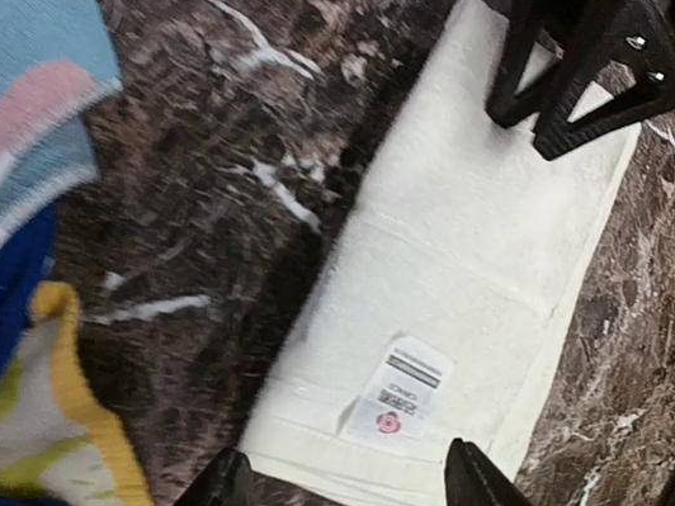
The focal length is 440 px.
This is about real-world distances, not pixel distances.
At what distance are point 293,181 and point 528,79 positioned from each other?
128 millimetres

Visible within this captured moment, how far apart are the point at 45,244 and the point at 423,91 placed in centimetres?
17.4

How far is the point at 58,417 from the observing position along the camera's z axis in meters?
0.127

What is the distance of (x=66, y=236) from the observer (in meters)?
0.160

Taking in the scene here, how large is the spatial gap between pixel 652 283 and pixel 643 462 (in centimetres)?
11.9

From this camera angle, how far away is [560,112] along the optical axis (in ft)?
0.494

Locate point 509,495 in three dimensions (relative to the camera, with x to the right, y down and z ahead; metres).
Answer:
(0.031, 0.044, 0.066)

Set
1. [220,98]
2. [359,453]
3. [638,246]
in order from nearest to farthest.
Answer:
[359,453], [220,98], [638,246]

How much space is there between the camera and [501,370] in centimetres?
17.9

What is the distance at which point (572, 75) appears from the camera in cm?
14.0

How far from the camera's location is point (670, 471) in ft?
0.719

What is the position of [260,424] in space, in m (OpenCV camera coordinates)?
(-0.028, 0.064, 0.152)

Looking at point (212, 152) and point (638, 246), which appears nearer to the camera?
point (212, 152)

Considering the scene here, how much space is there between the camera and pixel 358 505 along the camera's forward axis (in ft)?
0.540

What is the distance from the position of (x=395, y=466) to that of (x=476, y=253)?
0.095 metres

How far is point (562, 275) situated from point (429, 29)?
0.142 m

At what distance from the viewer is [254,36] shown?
0.603 ft

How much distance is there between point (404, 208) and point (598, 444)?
0.183 m

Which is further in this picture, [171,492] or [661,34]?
[171,492]

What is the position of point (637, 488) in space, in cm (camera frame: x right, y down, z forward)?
(19.7, 15.8, 21.1)

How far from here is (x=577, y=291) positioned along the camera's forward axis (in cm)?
19.6

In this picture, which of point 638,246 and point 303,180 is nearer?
point 303,180

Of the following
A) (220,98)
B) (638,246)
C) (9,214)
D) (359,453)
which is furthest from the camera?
(638,246)
